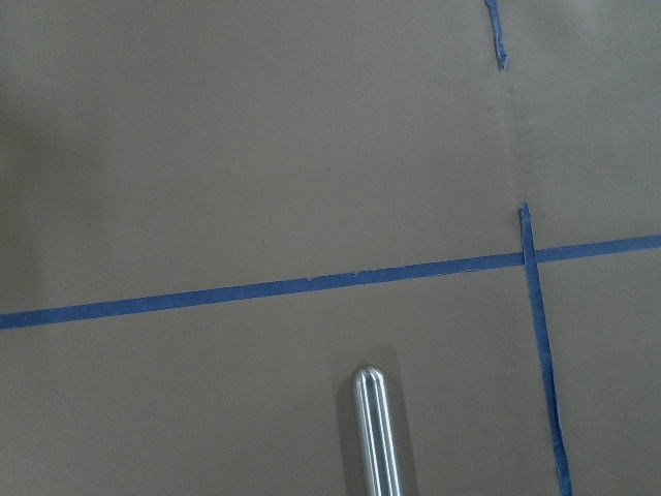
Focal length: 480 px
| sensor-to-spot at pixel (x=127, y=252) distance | 33 cm. |
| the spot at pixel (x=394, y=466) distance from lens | 33 cm. |
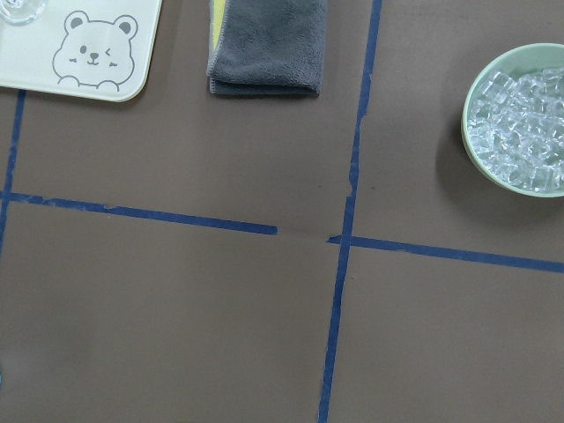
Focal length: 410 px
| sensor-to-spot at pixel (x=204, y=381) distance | 43 cm. |
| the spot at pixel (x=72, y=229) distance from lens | 46 cm. |
